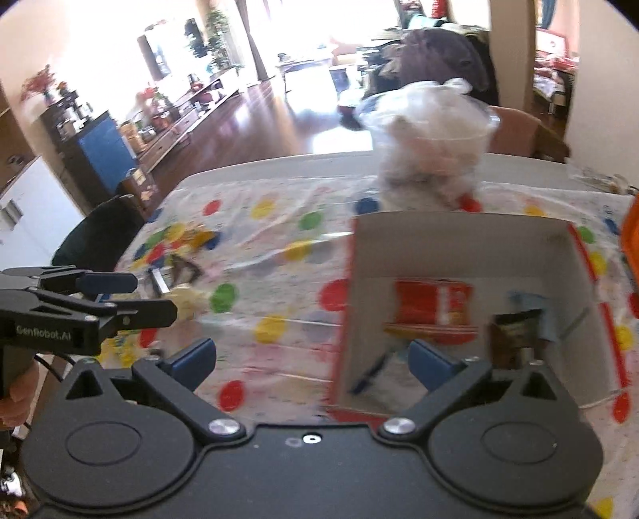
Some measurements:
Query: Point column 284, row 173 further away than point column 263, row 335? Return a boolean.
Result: true
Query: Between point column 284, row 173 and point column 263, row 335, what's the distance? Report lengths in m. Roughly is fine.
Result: 0.37 m
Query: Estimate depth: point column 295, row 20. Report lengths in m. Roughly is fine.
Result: 3.16 m
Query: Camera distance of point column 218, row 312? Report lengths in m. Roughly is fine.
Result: 0.41 m
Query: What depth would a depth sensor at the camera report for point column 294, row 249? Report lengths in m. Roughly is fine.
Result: 0.46 m
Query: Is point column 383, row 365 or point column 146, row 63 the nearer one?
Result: point column 383, row 365
